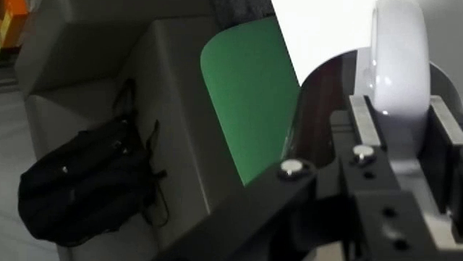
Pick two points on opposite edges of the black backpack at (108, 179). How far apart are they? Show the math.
Actual size ≈ 49.7 cm
Endpoints: (42, 239), (155, 139)
Size in pixels = √((155 − 42)² + (239 − 139)²) = 151 px
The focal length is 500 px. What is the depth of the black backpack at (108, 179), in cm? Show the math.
Depth = focal length × actual size / size in pixels = 500 × 49.7 / 151 = 164.6 cm
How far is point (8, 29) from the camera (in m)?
1.928
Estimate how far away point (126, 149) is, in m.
1.697
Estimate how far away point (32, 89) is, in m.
1.784
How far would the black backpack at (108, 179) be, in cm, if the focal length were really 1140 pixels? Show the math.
Depth = focal length × actual size / size in pixels = 1140 × 49.7 / 151 = 375.2 cm
